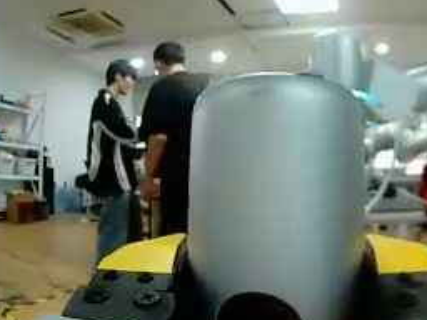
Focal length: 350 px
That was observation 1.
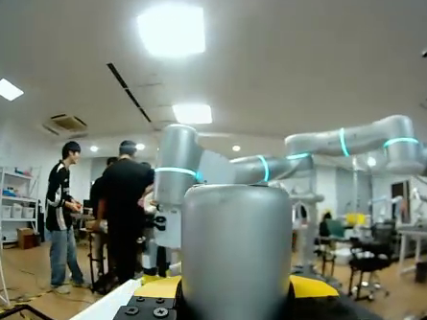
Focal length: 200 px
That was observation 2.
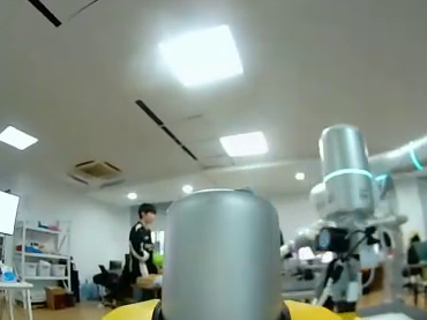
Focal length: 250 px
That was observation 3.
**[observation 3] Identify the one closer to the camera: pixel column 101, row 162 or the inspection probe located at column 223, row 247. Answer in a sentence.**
That's the inspection probe located at column 223, row 247.

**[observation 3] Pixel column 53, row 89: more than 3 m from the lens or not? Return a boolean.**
False

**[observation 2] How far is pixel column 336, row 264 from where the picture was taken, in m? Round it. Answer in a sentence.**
It's about 2.6 m away.

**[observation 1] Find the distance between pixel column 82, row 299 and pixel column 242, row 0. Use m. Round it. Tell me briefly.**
Roughly 3.7 m.

